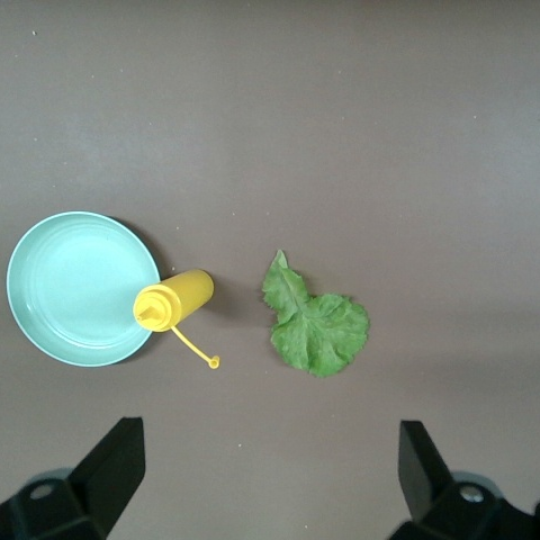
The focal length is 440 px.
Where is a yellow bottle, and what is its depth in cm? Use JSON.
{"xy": [164, 303], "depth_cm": 41.3}
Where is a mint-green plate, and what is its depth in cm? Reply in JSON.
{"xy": [80, 267], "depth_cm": 56.0}
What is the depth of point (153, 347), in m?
0.58
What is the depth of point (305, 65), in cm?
52.1
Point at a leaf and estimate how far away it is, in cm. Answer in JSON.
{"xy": [320, 332], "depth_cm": 55.6}
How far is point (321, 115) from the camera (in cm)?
52.8
